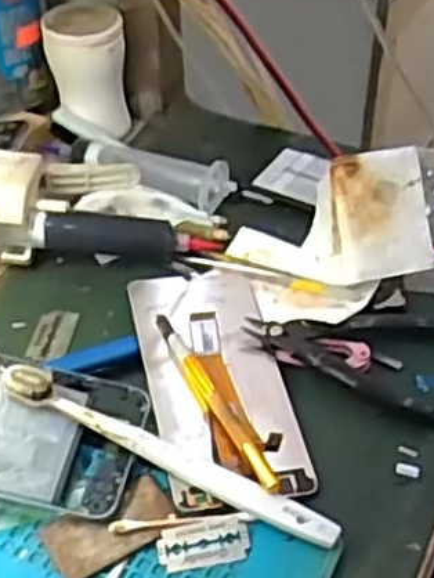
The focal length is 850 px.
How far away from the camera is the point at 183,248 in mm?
545

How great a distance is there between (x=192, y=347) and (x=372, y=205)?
140mm

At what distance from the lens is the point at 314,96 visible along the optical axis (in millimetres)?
1309

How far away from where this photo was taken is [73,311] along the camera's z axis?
0.520 meters

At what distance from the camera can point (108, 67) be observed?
62.7 centimetres

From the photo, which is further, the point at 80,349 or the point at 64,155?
the point at 64,155

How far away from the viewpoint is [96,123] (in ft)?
2.102

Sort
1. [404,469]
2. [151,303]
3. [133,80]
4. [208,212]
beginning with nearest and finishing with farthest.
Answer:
[404,469] < [151,303] < [208,212] < [133,80]

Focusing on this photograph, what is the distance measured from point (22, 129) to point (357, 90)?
2.501 feet

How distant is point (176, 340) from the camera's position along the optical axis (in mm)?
473

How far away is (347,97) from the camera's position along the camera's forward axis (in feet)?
4.239

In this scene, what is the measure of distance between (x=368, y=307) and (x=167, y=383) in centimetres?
13.2

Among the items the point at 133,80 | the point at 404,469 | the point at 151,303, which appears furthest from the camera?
the point at 133,80

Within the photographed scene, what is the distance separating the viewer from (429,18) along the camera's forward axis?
6.736ft

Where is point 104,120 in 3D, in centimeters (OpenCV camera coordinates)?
(-7.9, -11.8, 64.2)

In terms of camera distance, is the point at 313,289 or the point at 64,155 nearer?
the point at 313,289

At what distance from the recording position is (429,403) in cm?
45.5

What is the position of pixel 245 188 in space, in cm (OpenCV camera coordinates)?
(2.0, -6.7, 60.0)

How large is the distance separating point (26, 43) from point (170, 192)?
15.3 cm

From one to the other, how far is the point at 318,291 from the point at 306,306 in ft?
0.047

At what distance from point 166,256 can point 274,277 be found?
0.068 meters

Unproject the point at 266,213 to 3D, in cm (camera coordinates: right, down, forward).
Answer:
(3.4, -5.0, 59.3)

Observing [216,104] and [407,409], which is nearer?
[407,409]
